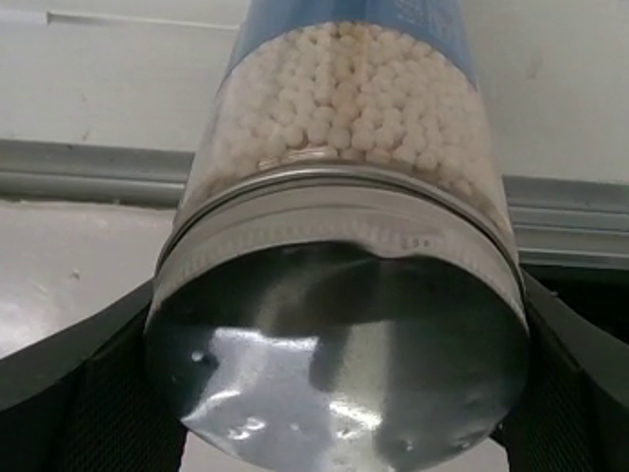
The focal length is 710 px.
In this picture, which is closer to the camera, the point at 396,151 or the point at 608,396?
the point at 608,396

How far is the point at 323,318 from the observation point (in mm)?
99

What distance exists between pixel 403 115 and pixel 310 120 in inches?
0.57

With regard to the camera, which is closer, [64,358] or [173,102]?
[64,358]

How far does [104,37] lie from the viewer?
1.014 ft

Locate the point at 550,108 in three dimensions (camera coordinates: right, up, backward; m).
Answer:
(0.106, 0.057, -0.308)

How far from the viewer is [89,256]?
381 mm

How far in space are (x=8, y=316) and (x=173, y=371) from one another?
34.0cm

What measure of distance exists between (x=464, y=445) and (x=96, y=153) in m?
0.275

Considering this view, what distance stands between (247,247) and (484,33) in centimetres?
22.9

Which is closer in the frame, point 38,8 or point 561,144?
point 38,8

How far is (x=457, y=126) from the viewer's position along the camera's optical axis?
0.115m

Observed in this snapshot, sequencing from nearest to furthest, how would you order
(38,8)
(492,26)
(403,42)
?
1. (403,42)
2. (38,8)
3. (492,26)

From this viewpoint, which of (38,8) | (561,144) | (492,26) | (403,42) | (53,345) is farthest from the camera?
(561,144)

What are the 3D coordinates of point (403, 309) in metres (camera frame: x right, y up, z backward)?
(0.012, -0.010, -0.098)

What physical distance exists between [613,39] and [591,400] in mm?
247

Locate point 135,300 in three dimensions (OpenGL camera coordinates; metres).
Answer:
(-0.029, -0.010, -0.121)

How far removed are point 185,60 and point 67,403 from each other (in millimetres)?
246

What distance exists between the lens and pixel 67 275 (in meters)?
0.390

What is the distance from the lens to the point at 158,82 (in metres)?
0.320

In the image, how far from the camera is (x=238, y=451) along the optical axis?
118mm

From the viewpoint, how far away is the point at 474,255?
0.096 meters

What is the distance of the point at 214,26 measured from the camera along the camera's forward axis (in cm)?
27.7
